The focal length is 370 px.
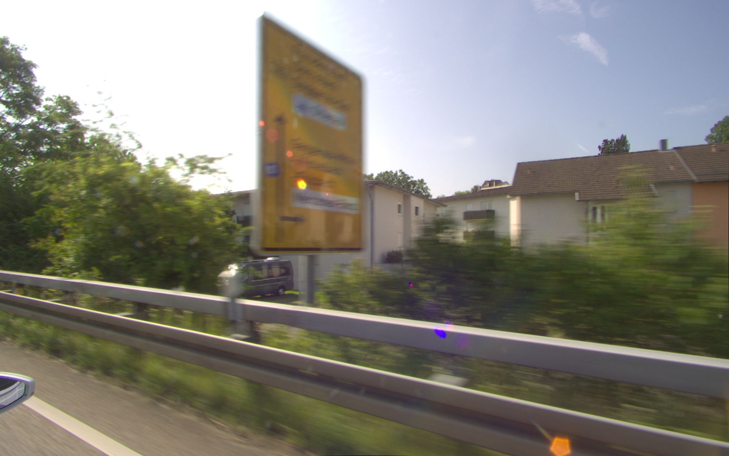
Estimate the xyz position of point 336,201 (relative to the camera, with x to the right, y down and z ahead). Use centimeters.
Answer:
(-45, -50, 590)

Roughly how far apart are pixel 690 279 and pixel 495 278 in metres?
1.89

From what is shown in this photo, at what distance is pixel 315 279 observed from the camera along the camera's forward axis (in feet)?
104

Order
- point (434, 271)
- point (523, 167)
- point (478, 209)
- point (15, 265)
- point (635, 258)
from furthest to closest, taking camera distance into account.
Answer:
point (478, 209) → point (523, 167) → point (15, 265) → point (434, 271) → point (635, 258)

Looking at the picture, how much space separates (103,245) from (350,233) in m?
5.04

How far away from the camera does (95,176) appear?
7.59 m

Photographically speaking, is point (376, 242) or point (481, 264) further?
point (376, 242)

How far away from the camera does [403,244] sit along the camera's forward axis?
3443cm

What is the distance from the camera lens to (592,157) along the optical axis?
28.2 meters

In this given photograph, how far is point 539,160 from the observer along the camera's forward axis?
1179 inches

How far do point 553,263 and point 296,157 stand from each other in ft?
11.5

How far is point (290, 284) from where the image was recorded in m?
27.4

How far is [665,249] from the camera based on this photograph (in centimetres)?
358

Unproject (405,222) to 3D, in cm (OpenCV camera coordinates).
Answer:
(373, -110, 3444)

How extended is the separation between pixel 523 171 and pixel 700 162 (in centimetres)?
1033

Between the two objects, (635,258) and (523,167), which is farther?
(523,167)

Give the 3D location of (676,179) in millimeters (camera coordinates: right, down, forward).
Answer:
(18550, -3174, 22177)

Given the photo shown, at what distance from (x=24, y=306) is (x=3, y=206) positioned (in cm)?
806

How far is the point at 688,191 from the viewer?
73.1 feet

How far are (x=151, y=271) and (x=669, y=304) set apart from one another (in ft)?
26.6

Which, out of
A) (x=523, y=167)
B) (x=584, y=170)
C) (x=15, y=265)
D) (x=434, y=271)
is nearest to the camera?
(x=434, y=271)

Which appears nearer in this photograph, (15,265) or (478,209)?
(15,265)

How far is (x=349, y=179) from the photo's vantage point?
6204mm
